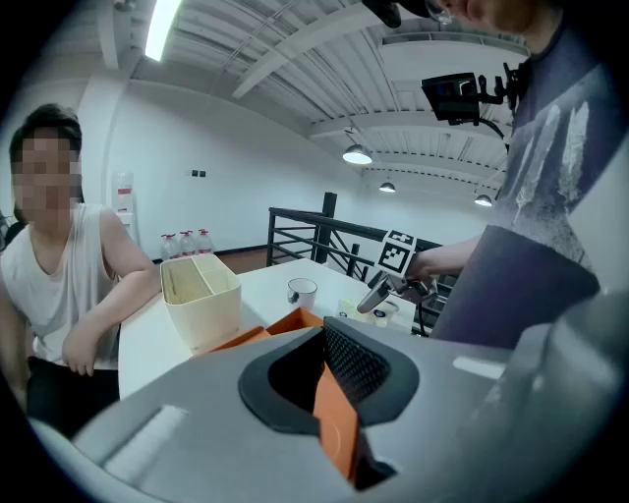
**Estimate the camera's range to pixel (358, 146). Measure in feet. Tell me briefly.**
Roughly 7 feet from the viewpoint.

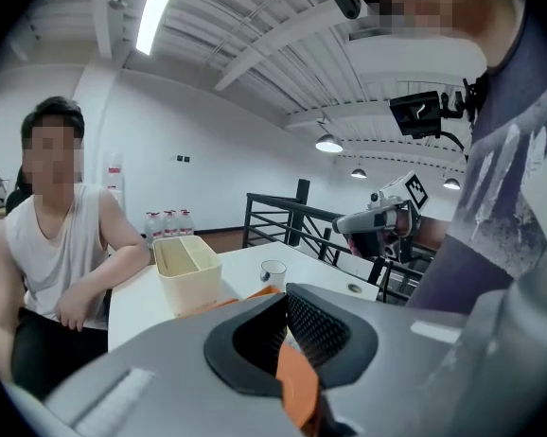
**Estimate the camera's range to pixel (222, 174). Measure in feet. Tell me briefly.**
Roughly 9 feet from the viewpoint.

